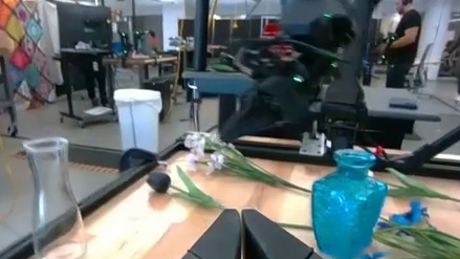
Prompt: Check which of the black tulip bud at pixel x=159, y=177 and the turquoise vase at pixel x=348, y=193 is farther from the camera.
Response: The black tulip bud.

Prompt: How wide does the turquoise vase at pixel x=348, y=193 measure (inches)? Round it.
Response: Around 3 inches.

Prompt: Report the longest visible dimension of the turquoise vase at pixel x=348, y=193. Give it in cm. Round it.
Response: Around 13 centimeters.

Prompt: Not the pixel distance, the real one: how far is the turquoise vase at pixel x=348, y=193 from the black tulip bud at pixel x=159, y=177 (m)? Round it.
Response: Around 0.32 meters.

